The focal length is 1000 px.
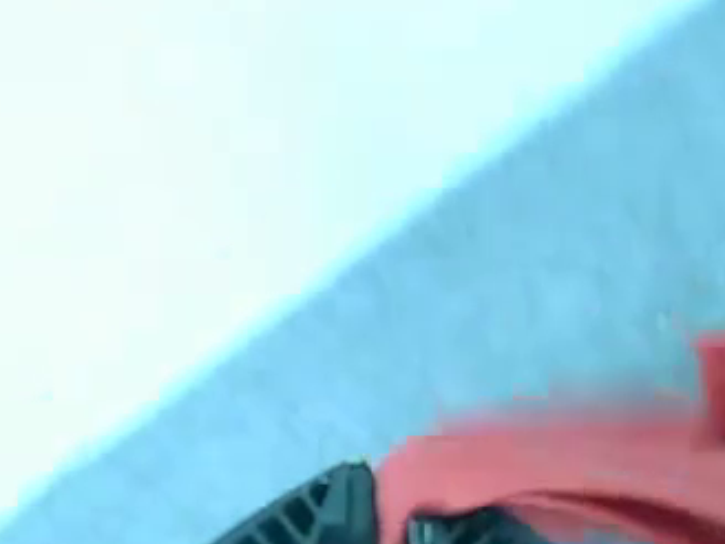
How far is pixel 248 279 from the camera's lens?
499 millimetres

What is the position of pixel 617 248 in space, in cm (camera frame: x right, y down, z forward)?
(11.2, -1.0, 43.6)

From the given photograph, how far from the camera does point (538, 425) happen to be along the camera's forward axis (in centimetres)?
40.3

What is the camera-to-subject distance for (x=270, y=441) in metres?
0.437

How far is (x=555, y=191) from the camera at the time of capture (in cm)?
46.1

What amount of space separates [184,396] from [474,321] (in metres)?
0.138

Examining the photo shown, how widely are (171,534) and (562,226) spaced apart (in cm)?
21.7

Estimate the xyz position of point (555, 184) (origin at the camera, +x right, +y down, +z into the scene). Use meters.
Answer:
(0.089, -0.040, 0.463)

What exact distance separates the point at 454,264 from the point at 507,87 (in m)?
0.094

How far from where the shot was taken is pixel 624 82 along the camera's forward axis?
0.481 m

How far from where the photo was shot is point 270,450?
0.435 meters

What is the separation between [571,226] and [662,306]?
0.190 ft

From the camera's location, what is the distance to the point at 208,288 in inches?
19.46

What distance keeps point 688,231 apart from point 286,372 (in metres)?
0.188

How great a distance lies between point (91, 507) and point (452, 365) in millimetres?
173

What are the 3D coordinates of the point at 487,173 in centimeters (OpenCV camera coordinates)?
(5.9, -4.7, 47.7)

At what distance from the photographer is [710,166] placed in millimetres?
444

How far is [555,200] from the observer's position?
45.8cm
